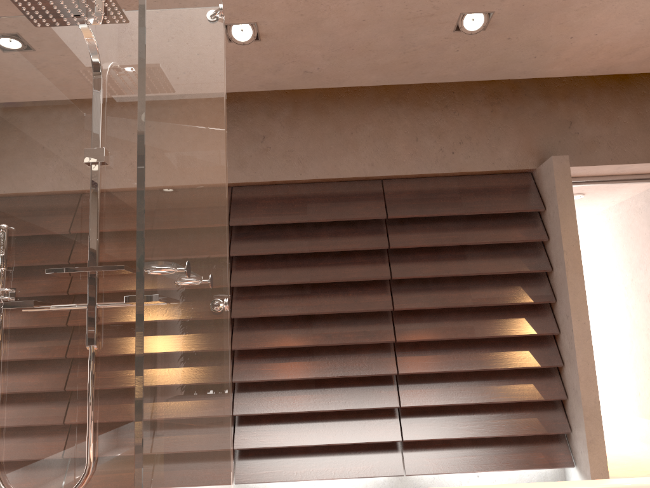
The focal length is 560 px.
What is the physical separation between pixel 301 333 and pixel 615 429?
212 cm

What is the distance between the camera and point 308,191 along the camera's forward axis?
3.64 m

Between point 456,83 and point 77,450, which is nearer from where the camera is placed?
point 77,450

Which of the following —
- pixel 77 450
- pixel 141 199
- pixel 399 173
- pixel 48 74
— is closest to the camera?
pixel 141 199

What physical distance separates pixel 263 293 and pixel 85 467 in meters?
1.80

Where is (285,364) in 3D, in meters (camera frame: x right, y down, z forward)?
(-0.23, 0.72, 3.38)

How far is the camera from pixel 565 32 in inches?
116

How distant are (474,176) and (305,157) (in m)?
1.11

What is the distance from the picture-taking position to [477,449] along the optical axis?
3.30 metres

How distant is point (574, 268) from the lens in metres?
3.25

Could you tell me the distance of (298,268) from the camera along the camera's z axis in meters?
3.48

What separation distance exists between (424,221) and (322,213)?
65cm

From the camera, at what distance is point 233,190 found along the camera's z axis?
3.66m

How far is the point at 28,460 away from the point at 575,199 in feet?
11.6

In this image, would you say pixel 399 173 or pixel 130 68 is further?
pixel 399 173

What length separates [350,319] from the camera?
11.3 ft

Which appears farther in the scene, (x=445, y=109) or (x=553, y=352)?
(x=445, y=109)

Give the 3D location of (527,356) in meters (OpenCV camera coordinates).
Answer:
(1.21, 0.67, 3.37)

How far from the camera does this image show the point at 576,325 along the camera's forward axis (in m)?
3.20

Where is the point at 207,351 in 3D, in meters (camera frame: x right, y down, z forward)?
(-0.31, 0.29, 1.51)

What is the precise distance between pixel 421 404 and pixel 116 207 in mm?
2146

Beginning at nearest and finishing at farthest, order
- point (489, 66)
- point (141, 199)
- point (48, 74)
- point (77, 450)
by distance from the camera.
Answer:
point (141, 199) → point (77, 450) → point (48, 74) → point (489, 66)

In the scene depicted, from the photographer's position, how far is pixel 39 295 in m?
1.89
